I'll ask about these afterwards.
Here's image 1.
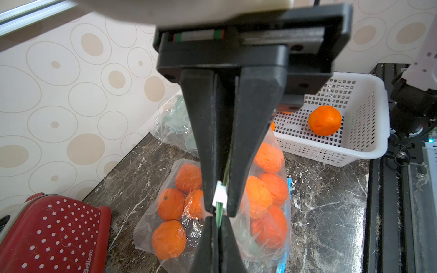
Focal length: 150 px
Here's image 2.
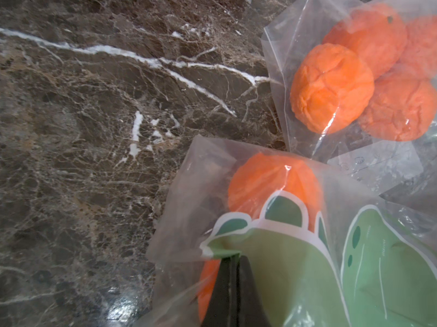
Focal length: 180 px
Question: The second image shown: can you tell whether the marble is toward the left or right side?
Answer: Left

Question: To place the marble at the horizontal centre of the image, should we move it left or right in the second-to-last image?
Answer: Left

